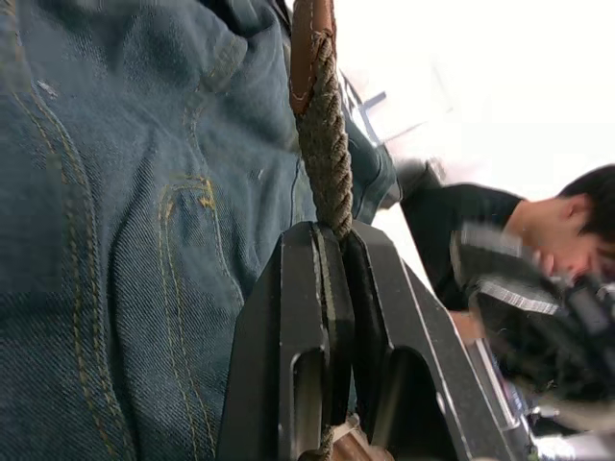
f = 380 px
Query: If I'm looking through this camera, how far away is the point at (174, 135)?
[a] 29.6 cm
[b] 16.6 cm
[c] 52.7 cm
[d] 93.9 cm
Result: b
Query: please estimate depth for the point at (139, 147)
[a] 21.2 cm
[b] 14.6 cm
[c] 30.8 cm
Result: b
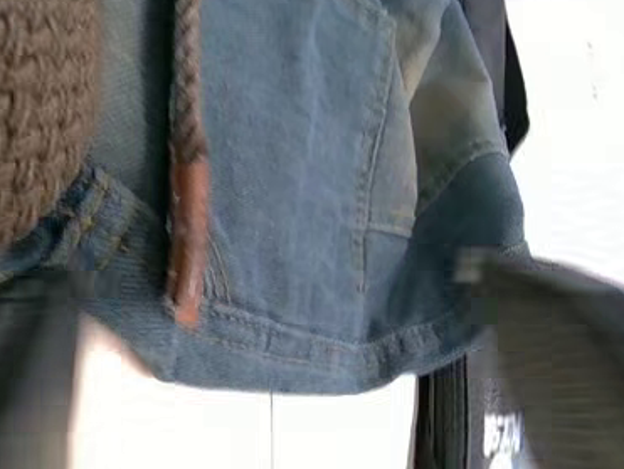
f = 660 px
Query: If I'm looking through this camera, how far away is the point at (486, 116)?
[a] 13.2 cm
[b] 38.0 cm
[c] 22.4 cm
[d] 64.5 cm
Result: b
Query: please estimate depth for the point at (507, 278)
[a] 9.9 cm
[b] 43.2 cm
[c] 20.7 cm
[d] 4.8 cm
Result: a
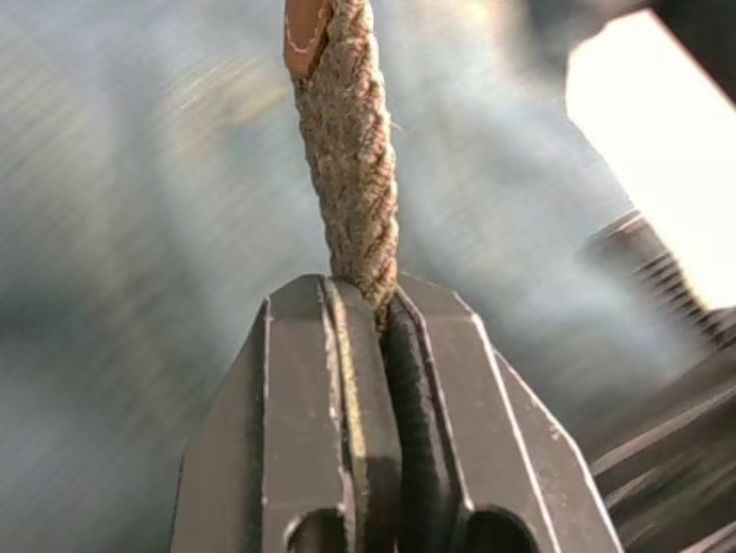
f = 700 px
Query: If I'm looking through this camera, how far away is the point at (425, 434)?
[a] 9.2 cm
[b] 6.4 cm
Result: b
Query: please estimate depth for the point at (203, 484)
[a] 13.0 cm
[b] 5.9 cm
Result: b
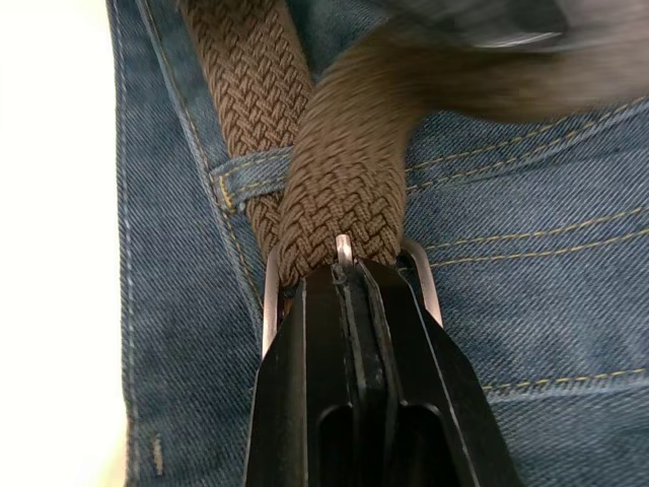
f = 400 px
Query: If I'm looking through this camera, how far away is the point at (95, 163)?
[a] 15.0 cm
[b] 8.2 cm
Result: a
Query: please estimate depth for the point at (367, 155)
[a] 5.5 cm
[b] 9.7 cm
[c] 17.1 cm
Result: b
